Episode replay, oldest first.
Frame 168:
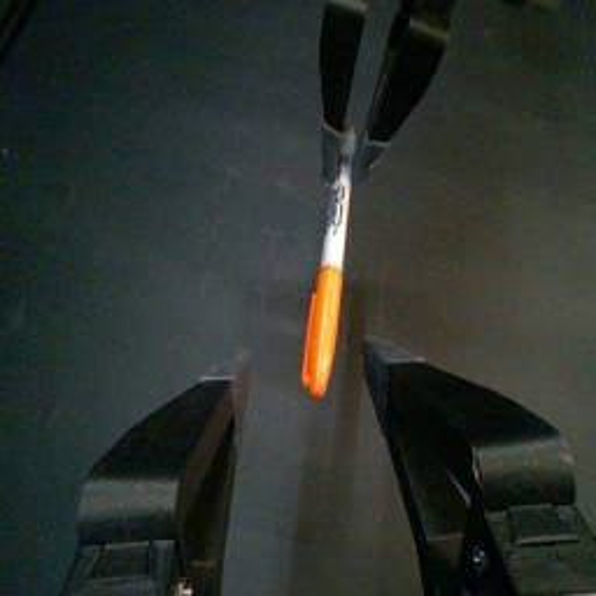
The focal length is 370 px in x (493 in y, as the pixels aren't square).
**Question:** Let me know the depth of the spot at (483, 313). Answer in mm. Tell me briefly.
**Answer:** 299 millimeters from the camera.

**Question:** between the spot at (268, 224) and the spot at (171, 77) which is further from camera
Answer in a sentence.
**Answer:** I think the spot at (171, 77).

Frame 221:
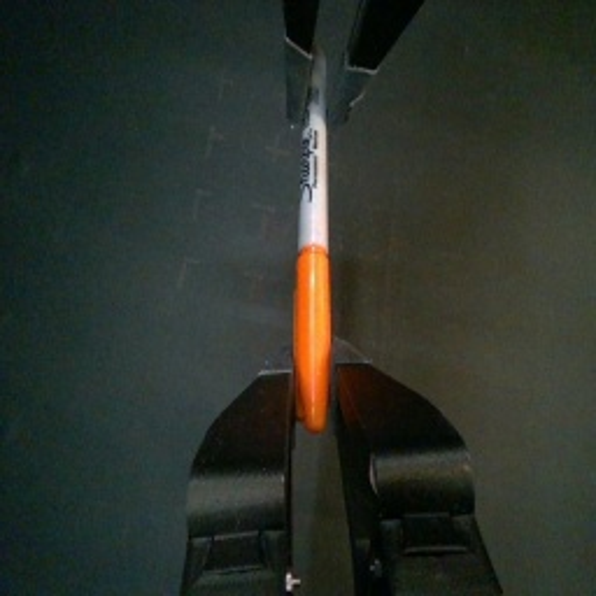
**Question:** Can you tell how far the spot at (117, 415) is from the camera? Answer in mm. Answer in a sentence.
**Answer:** The depth is 236 millimeters.

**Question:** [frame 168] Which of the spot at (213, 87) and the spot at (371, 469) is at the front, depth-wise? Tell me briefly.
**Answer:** The spot at (371, 469), it seems.

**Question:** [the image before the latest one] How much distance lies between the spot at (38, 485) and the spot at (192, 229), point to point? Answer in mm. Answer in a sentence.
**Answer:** That's roughly 181 millimeters.

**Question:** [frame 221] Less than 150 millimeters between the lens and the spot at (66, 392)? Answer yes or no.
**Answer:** No.

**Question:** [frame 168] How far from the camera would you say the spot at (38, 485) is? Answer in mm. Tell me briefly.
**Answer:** Roughly 253 millimeters.

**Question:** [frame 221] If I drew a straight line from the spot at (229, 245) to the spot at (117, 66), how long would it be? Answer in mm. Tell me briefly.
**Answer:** Close to 154 millimeters.

